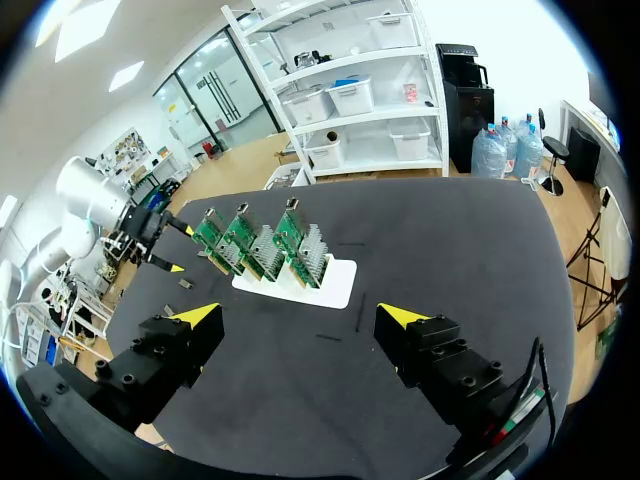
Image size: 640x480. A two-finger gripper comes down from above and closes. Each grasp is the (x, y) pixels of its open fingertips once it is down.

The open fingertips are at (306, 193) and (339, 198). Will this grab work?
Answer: No

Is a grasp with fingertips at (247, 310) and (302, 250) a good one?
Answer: No

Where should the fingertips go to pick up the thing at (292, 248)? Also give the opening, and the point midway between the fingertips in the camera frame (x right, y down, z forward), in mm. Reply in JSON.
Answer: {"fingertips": [[269, 263], [318, 208]], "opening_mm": 85, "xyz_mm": [-12, 2, 232]}

